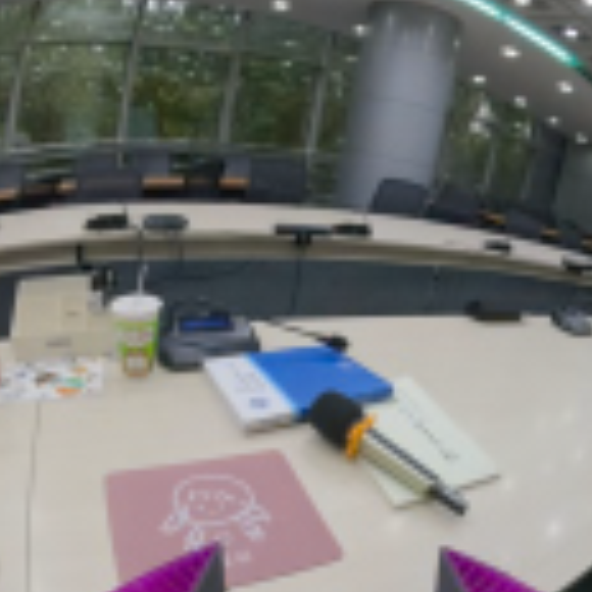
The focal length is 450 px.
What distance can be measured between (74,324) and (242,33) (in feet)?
17.644

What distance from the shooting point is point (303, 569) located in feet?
1.406

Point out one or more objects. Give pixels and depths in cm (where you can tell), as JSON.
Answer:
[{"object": "blue book", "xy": [318, 380]}, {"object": "pale table", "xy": [579, 456], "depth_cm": 68.8}, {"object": "pink mouse mat", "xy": [222, 512], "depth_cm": 49.8}]

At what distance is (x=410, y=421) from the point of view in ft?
2.390

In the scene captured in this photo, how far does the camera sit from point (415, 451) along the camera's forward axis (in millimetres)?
651

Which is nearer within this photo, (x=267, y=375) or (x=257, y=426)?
(x=257, y=426)

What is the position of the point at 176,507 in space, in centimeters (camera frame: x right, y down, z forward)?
(-15.4, 25.3, 49.3)

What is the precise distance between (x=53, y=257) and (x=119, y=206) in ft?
2.480

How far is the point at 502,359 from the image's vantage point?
106.6cm

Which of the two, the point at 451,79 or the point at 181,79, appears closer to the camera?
the point at 451,79

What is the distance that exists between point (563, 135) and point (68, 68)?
8.941m

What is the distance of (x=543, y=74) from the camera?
4783 mm

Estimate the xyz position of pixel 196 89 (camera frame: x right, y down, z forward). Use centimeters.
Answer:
(-125.5, -263.1, 504.9)

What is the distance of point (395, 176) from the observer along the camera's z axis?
4241mm

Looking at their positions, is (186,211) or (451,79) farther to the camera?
(451,79)

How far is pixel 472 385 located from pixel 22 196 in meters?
2.876

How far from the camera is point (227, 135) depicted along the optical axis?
215.12 inches

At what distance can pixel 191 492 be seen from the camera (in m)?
0.524
